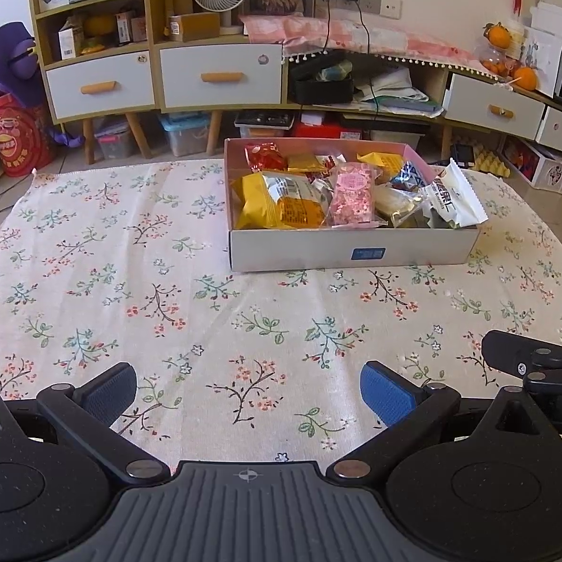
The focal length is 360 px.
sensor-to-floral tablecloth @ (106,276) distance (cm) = 32.9
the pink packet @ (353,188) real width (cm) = 3.6
